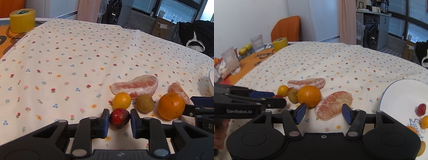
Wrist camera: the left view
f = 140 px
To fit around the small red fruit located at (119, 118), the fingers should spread 2 cm.
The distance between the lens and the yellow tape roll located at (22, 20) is 28 cm.
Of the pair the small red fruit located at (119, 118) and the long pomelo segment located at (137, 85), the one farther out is the long pomelo segment.
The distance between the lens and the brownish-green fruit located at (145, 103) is 19 cm.
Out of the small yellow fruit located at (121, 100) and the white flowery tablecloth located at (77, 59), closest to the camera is the small yellow fruit.
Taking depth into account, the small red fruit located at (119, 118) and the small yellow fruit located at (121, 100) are 5 cm apart.
